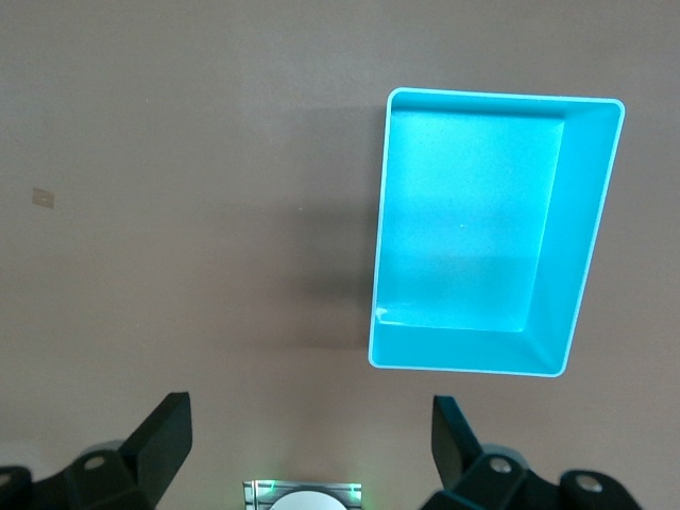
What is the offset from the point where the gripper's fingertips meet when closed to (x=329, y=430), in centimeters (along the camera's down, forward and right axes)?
(21.5, 48.1, -0.9)

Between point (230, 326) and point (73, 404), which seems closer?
point (230, 326)

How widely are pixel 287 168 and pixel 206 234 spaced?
0.475ft

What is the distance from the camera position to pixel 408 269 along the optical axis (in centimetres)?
56.8

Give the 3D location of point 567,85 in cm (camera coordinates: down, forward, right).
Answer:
(-20.9, 49.7, 27.5)

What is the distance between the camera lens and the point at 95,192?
55.1 cm

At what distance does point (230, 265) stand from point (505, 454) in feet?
1.67

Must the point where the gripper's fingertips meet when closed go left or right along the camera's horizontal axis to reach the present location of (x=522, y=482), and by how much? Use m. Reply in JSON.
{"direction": "right", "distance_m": 0.055}

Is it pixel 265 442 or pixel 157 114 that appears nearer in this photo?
pixel 157 114

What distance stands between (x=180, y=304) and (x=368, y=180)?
32.2 cm

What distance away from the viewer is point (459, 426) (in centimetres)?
12.4

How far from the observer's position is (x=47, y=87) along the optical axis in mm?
516

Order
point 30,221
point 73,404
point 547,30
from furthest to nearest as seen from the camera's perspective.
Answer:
point 73,404
point 30,221
point 547,30

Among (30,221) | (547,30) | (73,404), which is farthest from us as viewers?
(73,404)

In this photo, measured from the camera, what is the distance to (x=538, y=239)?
551 millimetres

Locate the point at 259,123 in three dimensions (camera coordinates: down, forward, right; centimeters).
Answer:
(-16.9, 52.1, -10.5)

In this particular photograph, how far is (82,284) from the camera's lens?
0.59 metres

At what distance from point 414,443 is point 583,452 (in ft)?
0.88

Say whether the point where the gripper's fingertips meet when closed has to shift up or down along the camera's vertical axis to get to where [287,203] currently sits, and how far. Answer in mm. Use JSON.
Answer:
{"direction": "up", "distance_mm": 131}

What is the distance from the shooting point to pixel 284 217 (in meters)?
0.55

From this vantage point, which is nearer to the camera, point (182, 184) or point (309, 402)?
point (182, 184)

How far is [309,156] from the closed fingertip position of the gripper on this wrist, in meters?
0.41

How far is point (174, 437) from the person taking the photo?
0.14m

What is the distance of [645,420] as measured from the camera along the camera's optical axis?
62.3cm

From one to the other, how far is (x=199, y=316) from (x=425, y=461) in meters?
0.42

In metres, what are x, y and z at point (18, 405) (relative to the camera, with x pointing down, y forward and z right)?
(0.237, 0.650, -0.517)

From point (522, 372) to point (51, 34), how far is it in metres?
0.71
